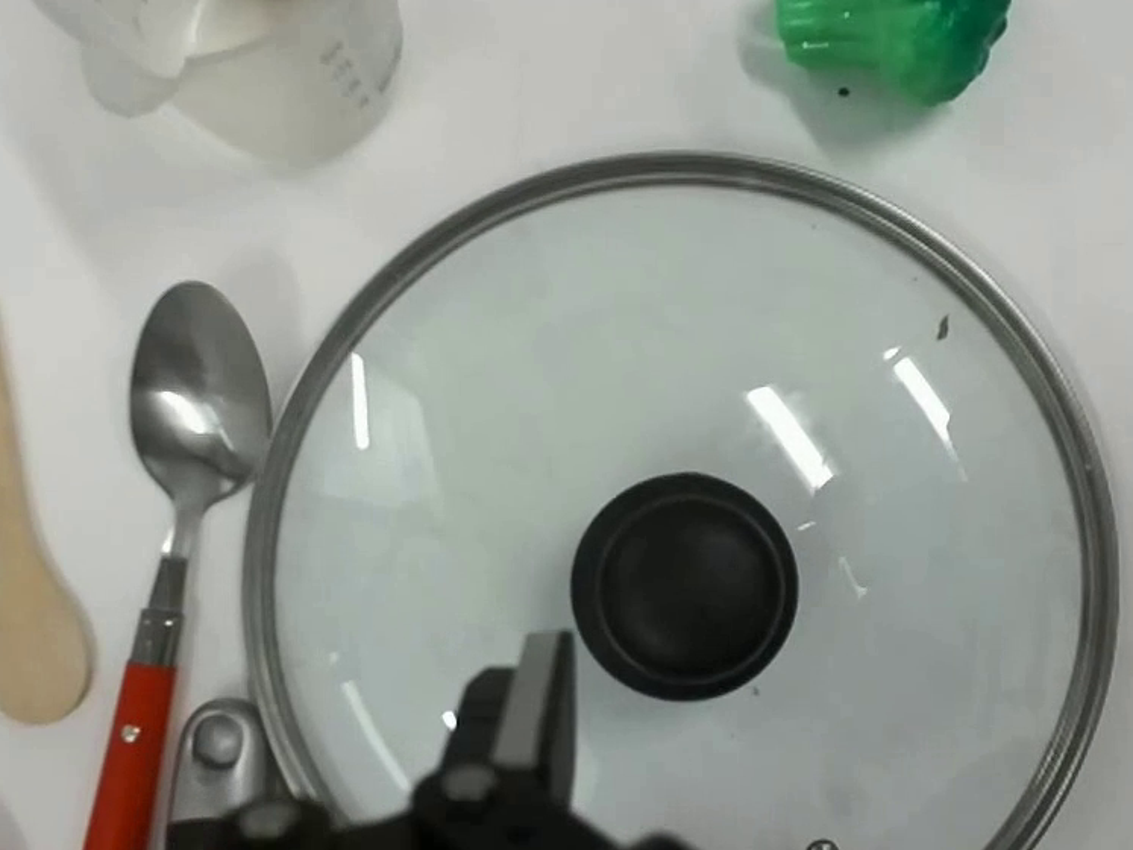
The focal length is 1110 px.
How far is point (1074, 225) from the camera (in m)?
0.335
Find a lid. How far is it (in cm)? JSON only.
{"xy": [687, 430], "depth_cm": 33.0}
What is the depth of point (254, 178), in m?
0.335
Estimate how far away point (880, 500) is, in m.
0.330
